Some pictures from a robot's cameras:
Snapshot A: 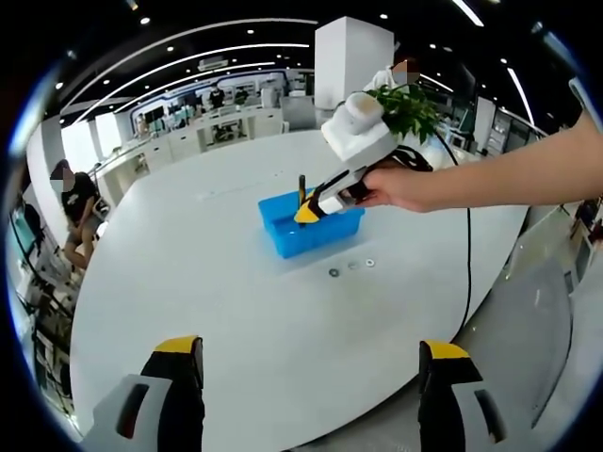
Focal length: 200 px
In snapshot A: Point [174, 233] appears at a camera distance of 0.391 m.
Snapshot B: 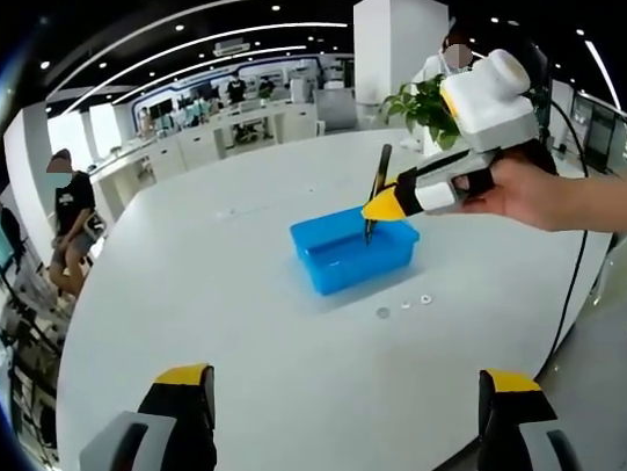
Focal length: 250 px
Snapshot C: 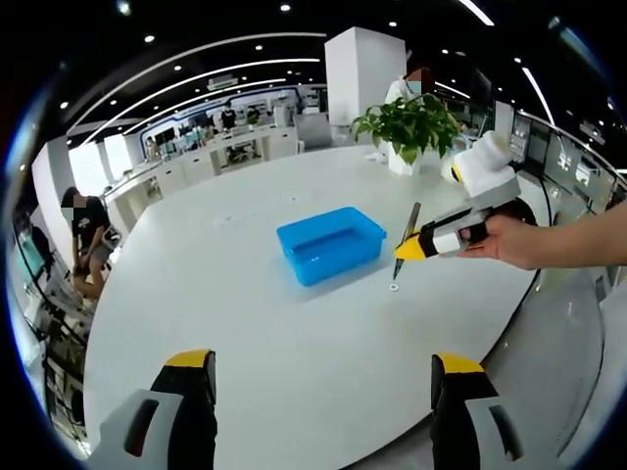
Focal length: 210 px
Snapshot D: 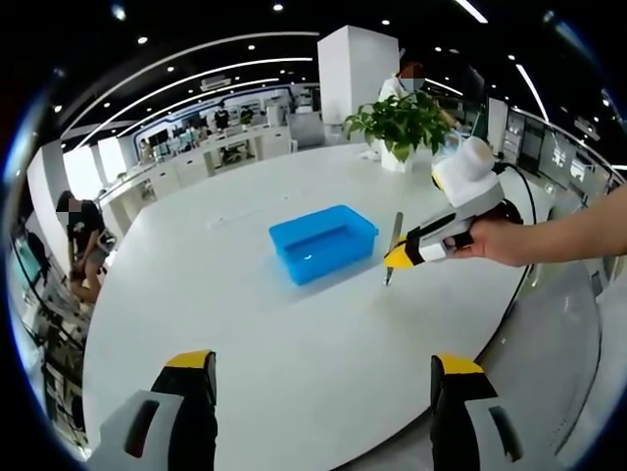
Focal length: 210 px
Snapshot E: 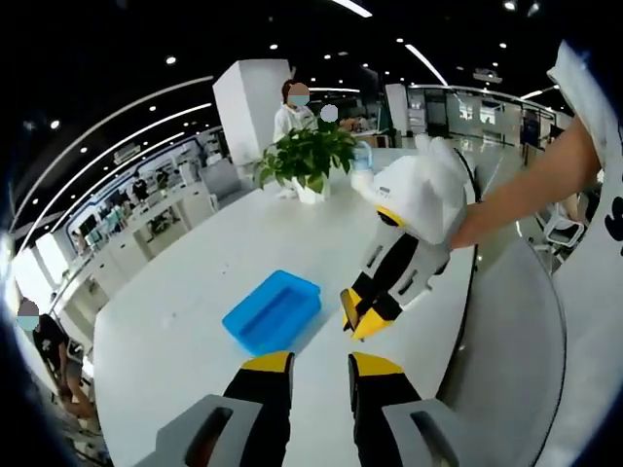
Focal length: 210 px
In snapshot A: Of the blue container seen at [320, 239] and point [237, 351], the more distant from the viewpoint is the blue container seen at [320, 239].
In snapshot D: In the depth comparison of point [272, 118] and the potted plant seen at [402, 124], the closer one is the potted plant seen at [402, 124].
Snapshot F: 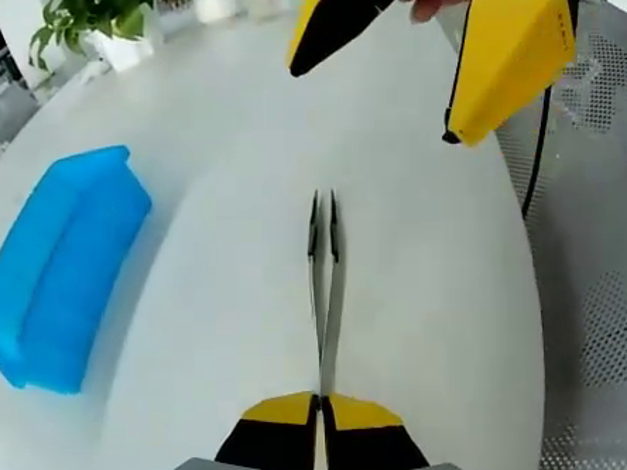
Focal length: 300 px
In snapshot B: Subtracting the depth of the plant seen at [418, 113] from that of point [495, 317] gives -0.373 m.
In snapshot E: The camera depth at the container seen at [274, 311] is 0.406 m.
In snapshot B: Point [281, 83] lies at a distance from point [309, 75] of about 0.672 m.
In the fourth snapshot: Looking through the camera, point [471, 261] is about 0.349 m away.
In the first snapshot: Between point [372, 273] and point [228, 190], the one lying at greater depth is point [228, 190].
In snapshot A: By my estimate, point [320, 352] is 0.222 m from the camera.
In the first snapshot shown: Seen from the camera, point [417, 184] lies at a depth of 0.197 m.
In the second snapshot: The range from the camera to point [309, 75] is 4.593 m.
